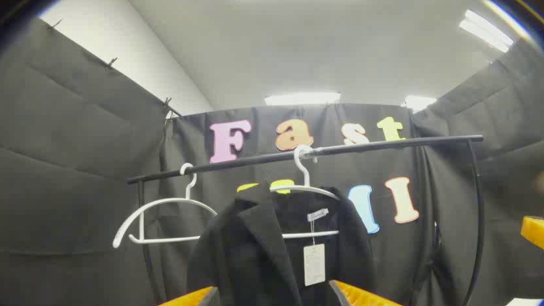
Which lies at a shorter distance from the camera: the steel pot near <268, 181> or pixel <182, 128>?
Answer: I can't find the steel pot in this picture.
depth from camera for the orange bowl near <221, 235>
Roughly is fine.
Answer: I can't see the orange bowl here.
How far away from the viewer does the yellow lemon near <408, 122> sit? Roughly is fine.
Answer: There isn't a yellow lemon in this view.
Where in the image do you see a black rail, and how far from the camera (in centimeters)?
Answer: <378, 145>, 44 centimeters
